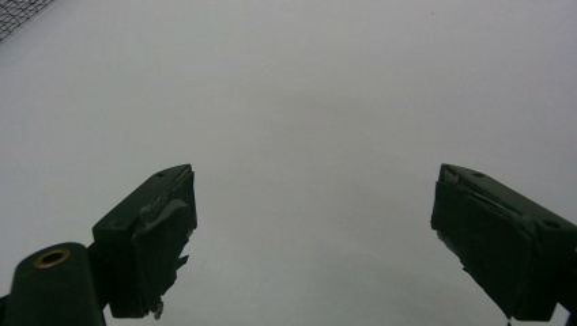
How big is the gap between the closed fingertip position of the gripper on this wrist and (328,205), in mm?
67

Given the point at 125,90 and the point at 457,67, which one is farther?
the point at 125,90

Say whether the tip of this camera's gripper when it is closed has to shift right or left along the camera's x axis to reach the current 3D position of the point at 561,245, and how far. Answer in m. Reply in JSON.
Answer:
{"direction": "right", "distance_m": 0.047}

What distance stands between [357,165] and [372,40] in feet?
0.38

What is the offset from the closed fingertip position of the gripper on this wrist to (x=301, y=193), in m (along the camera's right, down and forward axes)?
(-0.001, 0.012, 0.069)

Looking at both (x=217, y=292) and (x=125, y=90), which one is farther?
(x=125, y=90)

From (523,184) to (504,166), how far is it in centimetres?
1.3

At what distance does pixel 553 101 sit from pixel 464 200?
167 millimetres

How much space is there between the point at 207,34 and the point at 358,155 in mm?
189

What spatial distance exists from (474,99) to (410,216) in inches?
3.80

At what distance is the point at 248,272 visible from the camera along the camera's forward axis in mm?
163

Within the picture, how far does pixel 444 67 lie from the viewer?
213mm

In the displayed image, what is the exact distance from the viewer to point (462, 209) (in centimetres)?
8.2

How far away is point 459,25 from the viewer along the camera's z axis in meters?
0.23

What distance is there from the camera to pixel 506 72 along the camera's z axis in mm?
202

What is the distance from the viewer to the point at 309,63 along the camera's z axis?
0.24m

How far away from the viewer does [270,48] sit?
253 millimetres

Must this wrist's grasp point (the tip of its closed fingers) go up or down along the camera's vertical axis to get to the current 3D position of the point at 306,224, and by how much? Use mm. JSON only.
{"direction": "down", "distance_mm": 29}

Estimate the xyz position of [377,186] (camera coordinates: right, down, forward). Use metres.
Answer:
(0.053, 0.014, 0.176)

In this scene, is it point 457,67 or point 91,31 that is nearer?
point 457,67

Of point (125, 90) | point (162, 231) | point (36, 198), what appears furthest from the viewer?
point (125, 90)

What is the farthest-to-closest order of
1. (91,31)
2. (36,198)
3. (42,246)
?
(91,31), (36,198), (42,246)

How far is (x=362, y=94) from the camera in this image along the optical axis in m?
0.21

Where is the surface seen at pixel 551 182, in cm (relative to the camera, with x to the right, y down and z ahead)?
(14.5, 1.1, 16.2)

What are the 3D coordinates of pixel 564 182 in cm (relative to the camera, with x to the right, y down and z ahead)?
(15.1, 1.1, 16.1)

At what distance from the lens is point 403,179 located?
0.576 ft

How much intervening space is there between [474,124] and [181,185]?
18.3 centimetres
